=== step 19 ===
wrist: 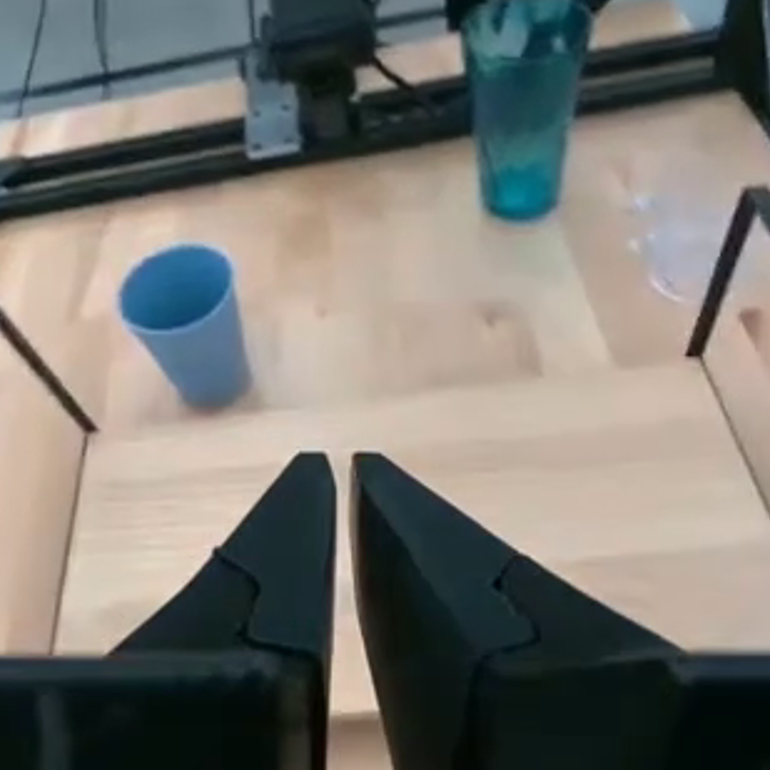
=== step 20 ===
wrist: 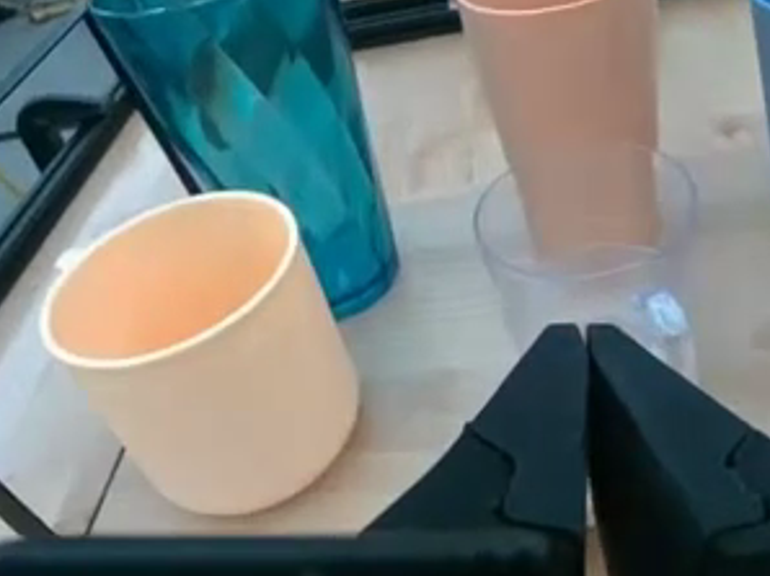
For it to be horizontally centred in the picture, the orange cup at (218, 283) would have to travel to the right.
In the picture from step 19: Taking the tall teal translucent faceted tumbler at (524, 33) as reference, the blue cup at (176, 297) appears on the left side in the photo.
